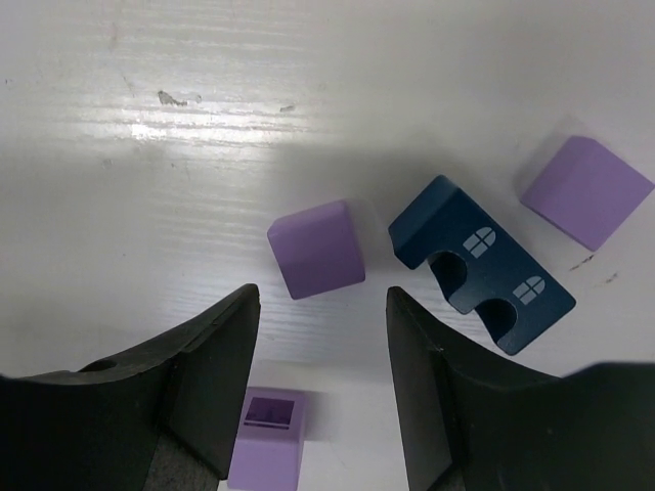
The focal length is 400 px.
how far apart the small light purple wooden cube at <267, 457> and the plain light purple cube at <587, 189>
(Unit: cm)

Approximately 16 centimeters.

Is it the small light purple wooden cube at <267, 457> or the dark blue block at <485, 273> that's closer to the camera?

The dark blue block.

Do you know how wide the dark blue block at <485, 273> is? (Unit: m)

Approximately 0.03 meters.

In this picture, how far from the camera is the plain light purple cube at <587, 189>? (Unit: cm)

Approximately 14 centimeters.

